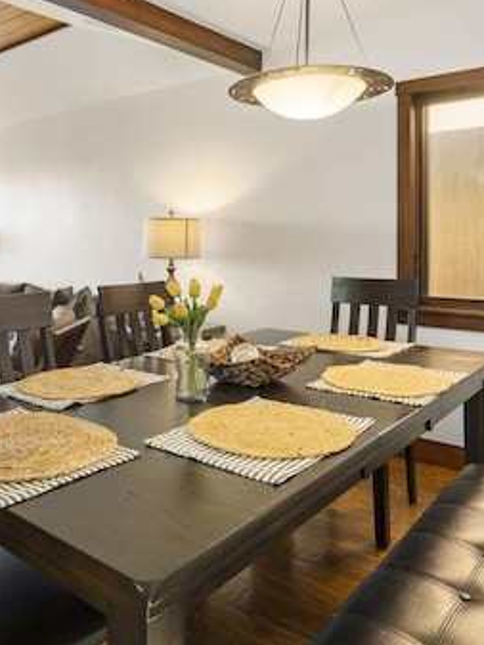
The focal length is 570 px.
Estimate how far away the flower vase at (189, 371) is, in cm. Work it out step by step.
Edges: (185, 341), (190, 402)
Real size ≈ 18.3 cm
Apparent size = √((190 - 185)² + (402 - 341)²) = 61 px
Distance = focal length × real size / apparent size = 570 × 18.3 / 61 = 171.0 cm
